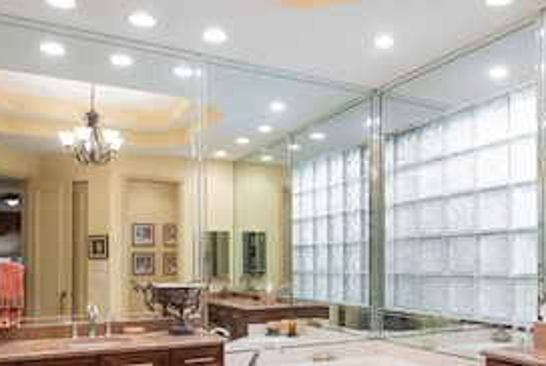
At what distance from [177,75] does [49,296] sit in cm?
178

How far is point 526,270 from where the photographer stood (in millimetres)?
3401

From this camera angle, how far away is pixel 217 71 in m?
4.09

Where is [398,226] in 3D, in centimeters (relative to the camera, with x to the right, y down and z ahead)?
(110, 40, 450)

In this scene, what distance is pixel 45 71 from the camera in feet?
12.1

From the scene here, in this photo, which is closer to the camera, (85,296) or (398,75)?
(85,296)

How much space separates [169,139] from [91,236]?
2.95ft

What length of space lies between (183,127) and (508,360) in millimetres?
2710

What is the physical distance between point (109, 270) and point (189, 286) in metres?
0.60

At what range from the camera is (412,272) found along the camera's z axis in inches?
169

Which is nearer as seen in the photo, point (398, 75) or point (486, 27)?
point (486, 27)

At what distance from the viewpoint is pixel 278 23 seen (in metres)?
3.41

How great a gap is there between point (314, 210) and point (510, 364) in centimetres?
259

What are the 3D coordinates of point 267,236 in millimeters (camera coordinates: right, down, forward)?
(-39, 502, 4670)

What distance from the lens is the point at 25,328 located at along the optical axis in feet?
10.8

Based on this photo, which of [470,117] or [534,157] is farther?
[470,117]

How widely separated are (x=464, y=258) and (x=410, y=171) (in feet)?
3.07

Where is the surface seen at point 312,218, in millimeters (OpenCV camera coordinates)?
(379, 362, 4969)

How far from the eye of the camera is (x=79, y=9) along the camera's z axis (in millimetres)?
3322

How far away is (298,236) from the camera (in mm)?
4906

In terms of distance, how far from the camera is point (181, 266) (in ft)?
12.7
